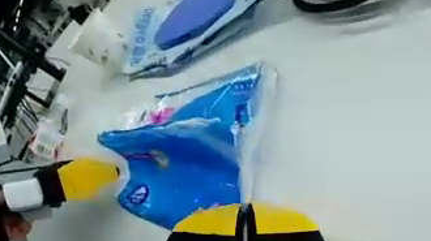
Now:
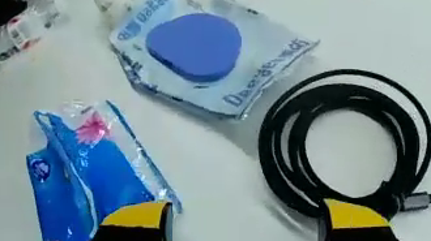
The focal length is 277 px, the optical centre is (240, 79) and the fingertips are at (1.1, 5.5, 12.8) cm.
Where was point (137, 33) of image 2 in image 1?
[144, 50]
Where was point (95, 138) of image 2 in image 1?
[165, 120]
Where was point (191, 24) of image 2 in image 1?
[181, 7]
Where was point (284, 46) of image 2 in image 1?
out of view
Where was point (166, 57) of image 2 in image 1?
[181, 35]
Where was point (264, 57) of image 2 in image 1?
out of view
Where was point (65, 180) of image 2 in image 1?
[166, 169]
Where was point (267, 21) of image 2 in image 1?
out of view
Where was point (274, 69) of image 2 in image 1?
out of view
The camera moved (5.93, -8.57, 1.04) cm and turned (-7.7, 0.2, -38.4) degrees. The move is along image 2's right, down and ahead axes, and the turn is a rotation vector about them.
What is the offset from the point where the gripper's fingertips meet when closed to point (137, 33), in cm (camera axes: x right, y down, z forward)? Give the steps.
Same point in image 1: (144, 50)
Lens distortion: small
Without the rotation = (144, 50) rotated by (7.7, -0.2, 38.4) degrees = (192, -42)
Shift in y = -42 − 33 = -75 px
Pixels from centre = -42 − 79 = -121 px
Depth = (focal length × move down − pixels from centre × move ahead) ÷ shift = (277 × (-8.57) − (-121) × 1.04) ÷ (-75) = (-2373.89 − (-125.84)) ÷ (-75) = -2248.05 ÷ (-75) = 30.0 cm
Right of the camera ≈ -11.8 cm
Down from the camera ≈ -5.3 cm
Offset = (right, down, depth) − fingertips = (-11.8, -5.3, 30.0) − (1.1, 5.5, 12.8) = (-12.9, -10.8, 17.2) cm
Between the fingers? no
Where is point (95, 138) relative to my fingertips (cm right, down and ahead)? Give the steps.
Same point in image 1: (165, 120)
Lens distortion: too large to triangulate
Depth ≈ 19.8 cm
Right of the camera ≈ -11.7 cm
Down from the camera ≈ 4.9 cm
Offset = (right, down, depth) − fingertips = (-11.7, 4.9, 19.8) − (1.1, 5.5, 12.8) = (-12.8, -0.6, 7.0) cm
Between the fingers? no
